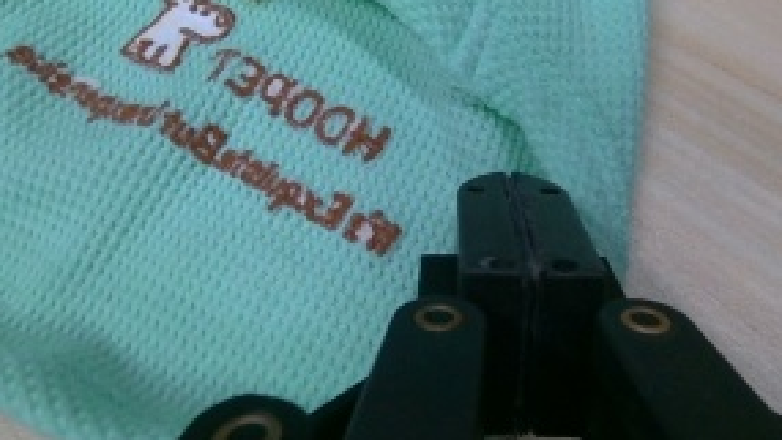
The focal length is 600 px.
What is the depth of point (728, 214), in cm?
11.6
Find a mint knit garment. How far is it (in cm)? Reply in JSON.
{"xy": [176, 154], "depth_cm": 10.6}
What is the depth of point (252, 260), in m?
0.096
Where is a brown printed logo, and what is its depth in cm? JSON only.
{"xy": [195, 20], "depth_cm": 12.6}
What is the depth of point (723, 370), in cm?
6.0
